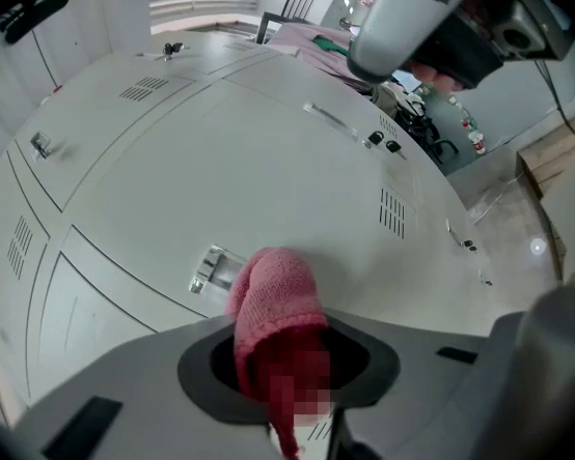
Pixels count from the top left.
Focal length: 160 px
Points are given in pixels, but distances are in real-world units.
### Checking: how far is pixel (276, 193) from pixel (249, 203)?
30 millimetres

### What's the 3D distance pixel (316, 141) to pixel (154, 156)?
199 millimetres

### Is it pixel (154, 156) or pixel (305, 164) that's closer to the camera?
Pixel (154, 156)

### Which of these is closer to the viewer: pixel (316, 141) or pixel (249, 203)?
Pixel (249, 203)

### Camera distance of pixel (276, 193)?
156 millimetres

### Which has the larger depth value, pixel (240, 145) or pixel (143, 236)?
Pixel (240, 145)

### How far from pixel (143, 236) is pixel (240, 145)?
133 millimetres

